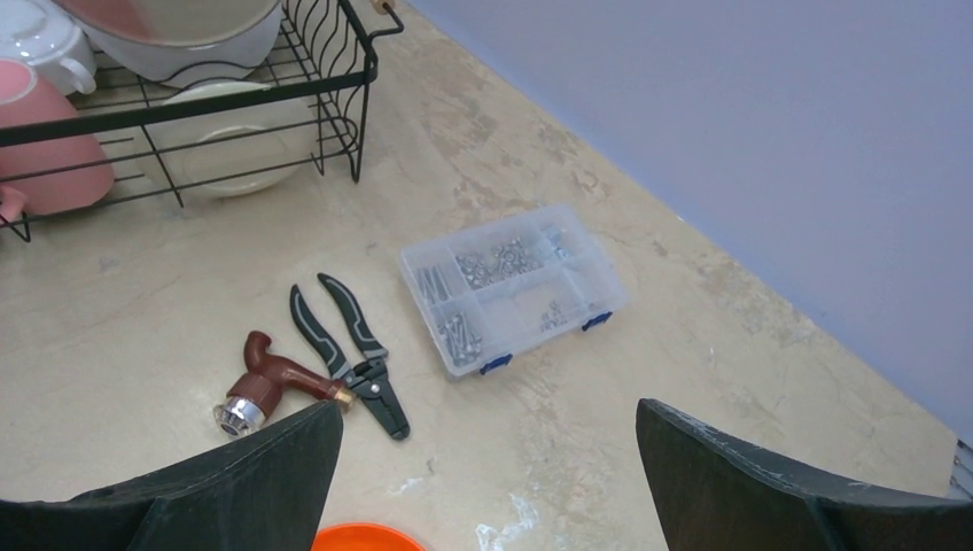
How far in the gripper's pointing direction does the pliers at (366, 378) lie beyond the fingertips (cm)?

18.7 centimetres

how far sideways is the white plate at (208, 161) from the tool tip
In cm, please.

24.1 centimetres left

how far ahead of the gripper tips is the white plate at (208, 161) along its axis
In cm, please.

30.3 centimetres

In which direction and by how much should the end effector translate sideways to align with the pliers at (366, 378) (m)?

0.109 metres left

